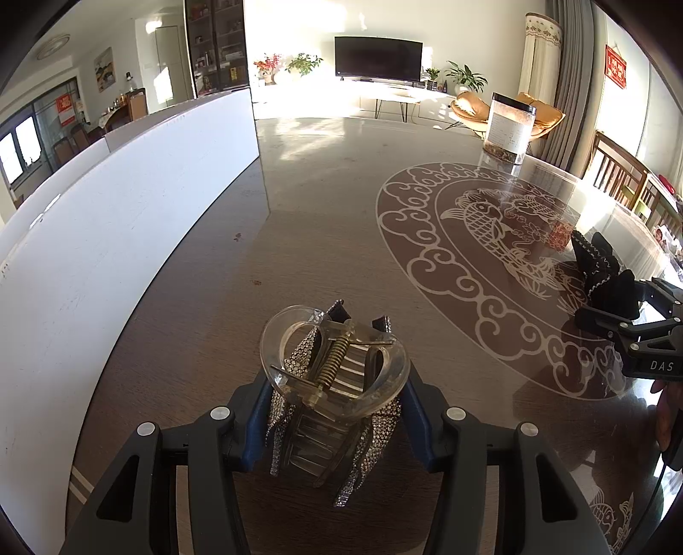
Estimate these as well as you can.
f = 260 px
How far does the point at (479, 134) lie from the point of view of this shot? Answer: 1.474 m
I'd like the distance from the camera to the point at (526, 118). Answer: 0.276 m
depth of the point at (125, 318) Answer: 0.144 m
